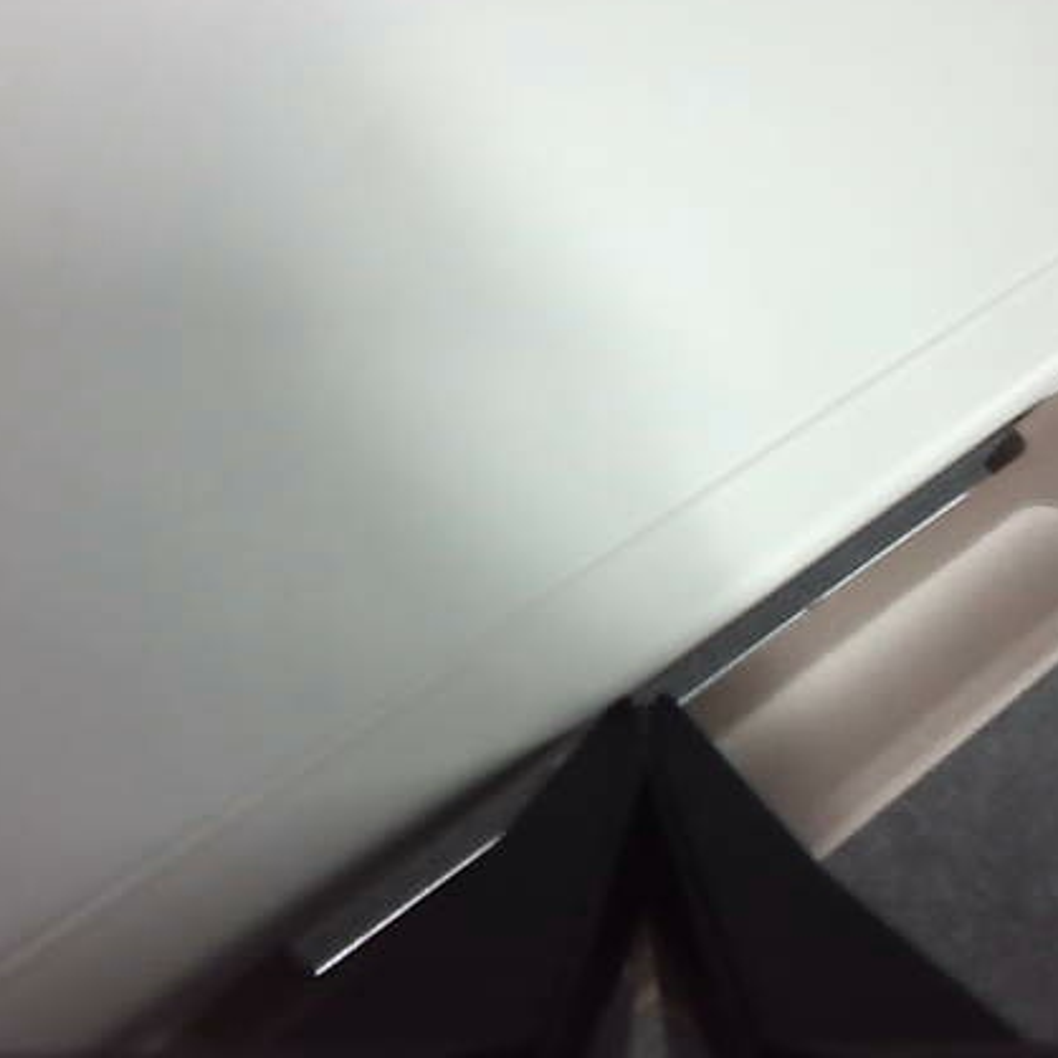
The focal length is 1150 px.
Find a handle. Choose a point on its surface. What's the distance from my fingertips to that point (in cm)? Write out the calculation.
Where the fingertips would meet: pixel (656, 728), depth: about 12.3 cm
Handle: pixel (958, 631), depth: about 13.8 cm
Forward = object depth - fingertip depth = 13.8 - 12.3 = 1.5 cm
Right of the fingertips: about 3.6 cm
Down from the fingertips: about -0.8 cm
Total distance = sqrt(forward^2 + right^2 + down^2) = sqrt(1.5^2 + 3.6^2 + (-0.8)^2) = 4.0 cm
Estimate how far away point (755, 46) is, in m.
0.14
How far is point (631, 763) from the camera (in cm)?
10.5
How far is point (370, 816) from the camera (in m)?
0.10
